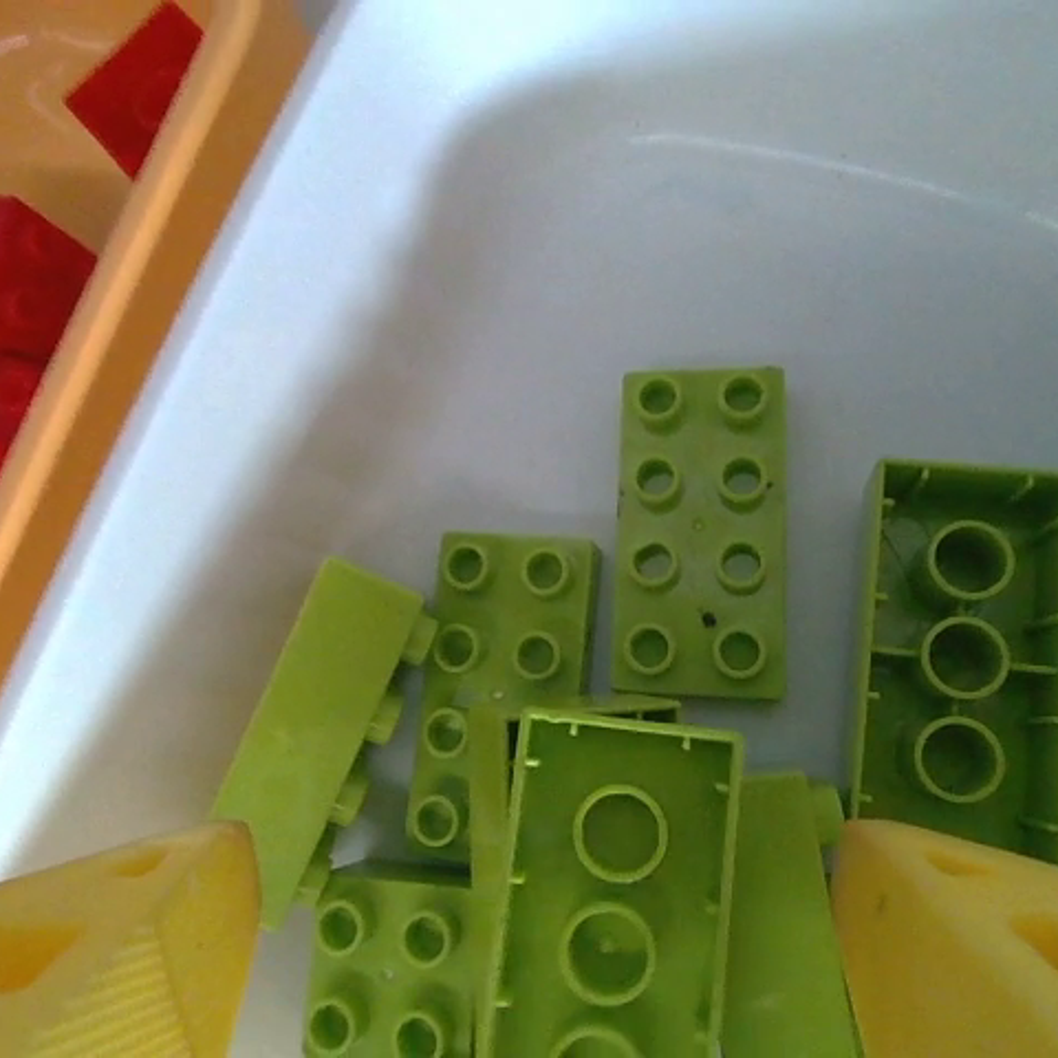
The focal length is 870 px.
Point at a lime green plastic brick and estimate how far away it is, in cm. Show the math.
Location: (699, 583)
Edges: (698, 371), (698, 695)
Size in pixels = 695 − 371 = 324 px
Real size ≈ 6.2 cm
Distance from the camera = focal length × real size / size in pixels = 870 × 6.2 / 324 = 16.6 cm
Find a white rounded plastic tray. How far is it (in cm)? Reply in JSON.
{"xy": [964, 210], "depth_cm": 17.0}
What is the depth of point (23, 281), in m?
0.20
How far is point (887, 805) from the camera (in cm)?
13.7
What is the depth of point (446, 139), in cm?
17.0
